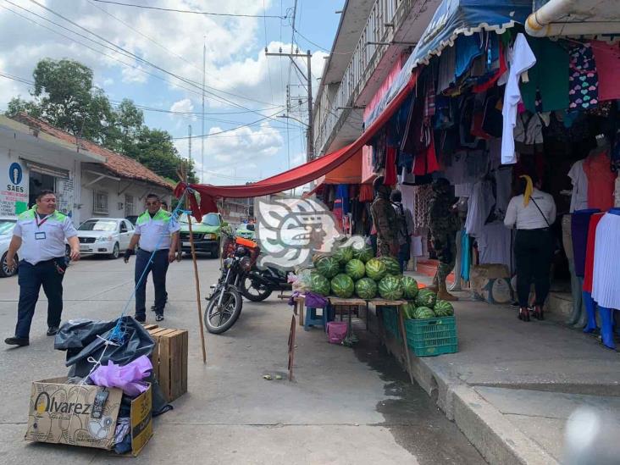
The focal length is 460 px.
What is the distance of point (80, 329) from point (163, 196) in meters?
32.4

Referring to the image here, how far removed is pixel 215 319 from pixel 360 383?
2.80 metres

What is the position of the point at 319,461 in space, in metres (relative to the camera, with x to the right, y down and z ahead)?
(0.06, 1.46, 2.95)

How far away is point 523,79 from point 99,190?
24.2m

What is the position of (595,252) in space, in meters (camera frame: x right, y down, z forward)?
(2.72, 0.19, 4.40)

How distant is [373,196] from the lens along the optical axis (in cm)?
1244

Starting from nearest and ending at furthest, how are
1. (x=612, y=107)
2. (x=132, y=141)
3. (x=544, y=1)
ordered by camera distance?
(x=544, y=1), (x=612, y=107), (x=132, y=141)

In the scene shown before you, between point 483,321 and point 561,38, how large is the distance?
330 cm

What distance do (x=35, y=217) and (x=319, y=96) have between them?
2149 cm

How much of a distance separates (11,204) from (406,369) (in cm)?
1693

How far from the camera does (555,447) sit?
2.65 metres

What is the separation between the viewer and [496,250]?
23.5ft

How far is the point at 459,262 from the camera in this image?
8266 mm

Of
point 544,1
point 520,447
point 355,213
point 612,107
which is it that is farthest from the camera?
point 355,213

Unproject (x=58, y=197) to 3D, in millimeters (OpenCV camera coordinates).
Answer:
(-10850, -1495, 19828)

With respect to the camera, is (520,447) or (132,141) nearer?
(520,447)

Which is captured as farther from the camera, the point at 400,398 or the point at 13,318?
the point at 13,318

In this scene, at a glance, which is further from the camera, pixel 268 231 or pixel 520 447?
pixel 268 231

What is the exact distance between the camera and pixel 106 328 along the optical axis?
353cm

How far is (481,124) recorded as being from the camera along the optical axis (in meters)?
5.07

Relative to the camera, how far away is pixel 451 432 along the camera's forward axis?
341cm

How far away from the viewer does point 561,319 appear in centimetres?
561

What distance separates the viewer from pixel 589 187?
4.93 m
